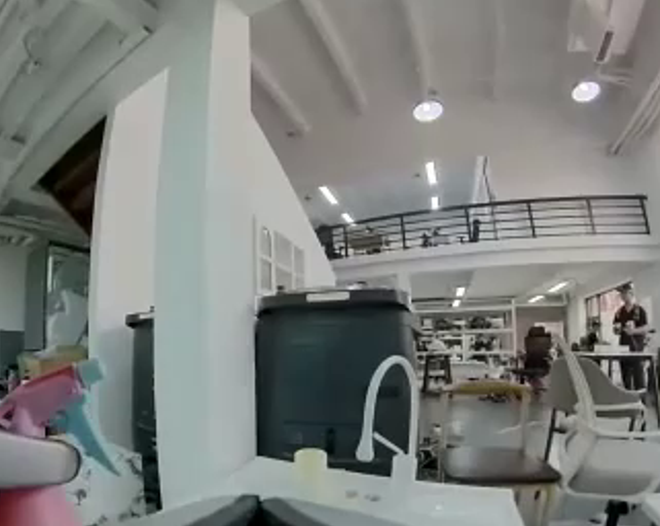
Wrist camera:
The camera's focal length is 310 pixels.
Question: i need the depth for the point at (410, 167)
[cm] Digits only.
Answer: 627.7

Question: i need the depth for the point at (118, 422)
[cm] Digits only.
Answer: 119.3

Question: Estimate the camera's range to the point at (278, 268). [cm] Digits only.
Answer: 272.1

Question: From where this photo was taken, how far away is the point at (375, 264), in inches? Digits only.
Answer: 235.9

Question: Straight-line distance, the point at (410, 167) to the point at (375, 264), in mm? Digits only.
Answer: 2016

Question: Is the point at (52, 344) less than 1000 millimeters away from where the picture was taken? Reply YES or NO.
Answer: NO

